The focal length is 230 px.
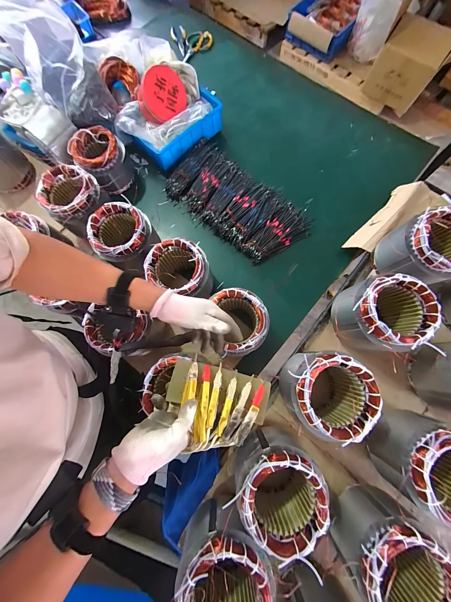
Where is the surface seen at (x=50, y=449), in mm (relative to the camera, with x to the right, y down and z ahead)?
(-212, 179, 278)

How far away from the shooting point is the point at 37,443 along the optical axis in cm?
26.6

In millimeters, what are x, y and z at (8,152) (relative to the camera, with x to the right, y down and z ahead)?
(-696, -478, 740)

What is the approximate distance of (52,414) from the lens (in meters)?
0.30

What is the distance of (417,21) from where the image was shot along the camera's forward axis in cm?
142.1

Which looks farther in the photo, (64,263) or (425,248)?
(425,248)

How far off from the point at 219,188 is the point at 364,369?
0.63m

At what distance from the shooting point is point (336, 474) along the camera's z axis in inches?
20.17

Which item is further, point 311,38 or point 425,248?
point 311,38

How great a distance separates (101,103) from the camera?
67.6 cm

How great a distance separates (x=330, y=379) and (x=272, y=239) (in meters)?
0.41

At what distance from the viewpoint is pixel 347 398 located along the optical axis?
47.5cm

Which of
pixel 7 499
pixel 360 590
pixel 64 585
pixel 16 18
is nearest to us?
pixel 7 499

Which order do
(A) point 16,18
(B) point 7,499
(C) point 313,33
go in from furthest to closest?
(C) point 313,33 → (A) point 16,18 → (B) point 7,499

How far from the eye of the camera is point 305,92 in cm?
86.4

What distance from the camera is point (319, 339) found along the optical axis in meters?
0.58

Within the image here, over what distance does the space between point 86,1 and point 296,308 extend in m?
1.49

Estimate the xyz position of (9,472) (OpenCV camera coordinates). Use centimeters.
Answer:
(-21.2, 16.8, 22.6)

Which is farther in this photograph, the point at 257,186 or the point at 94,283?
the point at 257,186

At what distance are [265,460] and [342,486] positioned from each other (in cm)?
25.7

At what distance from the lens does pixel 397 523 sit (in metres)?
0.38

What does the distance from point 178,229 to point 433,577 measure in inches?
36.08

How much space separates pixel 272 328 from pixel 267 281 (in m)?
0.14
